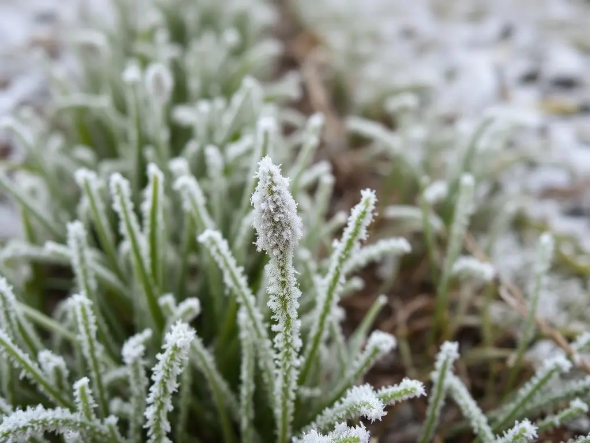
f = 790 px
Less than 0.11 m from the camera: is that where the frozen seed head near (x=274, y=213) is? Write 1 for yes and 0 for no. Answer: 0
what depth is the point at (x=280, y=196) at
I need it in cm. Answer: about 19.4 cm
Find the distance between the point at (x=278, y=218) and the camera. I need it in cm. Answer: about 19.5 cm
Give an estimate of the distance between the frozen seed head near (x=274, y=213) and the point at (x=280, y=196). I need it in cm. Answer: about 0.4 cm
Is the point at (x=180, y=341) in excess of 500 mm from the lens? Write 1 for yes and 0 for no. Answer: 0
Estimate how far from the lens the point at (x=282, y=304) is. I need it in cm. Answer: about 21.1 cm
